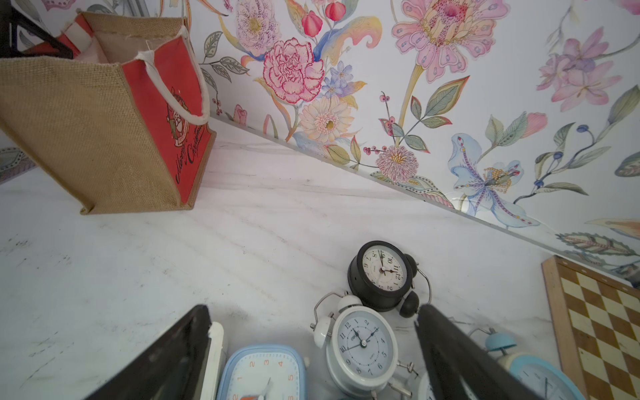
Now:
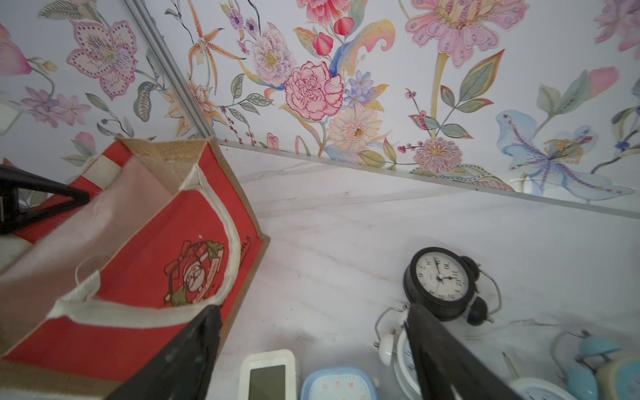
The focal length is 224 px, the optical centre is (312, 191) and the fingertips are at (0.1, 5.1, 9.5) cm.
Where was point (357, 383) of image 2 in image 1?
[287, 362]
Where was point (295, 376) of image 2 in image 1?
[221, 351]
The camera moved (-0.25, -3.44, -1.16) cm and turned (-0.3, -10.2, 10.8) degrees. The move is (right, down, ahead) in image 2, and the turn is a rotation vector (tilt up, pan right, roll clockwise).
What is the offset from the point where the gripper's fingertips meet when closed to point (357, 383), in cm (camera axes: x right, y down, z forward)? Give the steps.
In image 1: (287, 362)
Lens distortion: small, but non-square pixels can throw off triangulation
Estimated depth ≈ 26.2 cm
Right of the camera ≈ 5.3 cm
Down from the camera ≈ 20.9 cm
Offset = (right, down, depth) − fingertips = (5.3, 20.9, 26.2) − (0.1, 5.1, 9.5) = (5.2, 15.8, 16.7) cm
Between the fingers? no
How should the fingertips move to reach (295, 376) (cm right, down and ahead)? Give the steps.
In image 1: (221, 351)
Lens distortion: small, but non-square pixels can throw off triangulation
Estimated depth ≈ 26.8 cm
Right of the camera ≈ -2.1 cm
Down from the camera ≈ 20.7 cm
Offset = (right, down, depth) − fingertips = (-2.1, 20.7, 26.8) − (0.1, 5.1, 9.5) = (-2.2, 15.6, 17.3) cm
Between the fingers? no
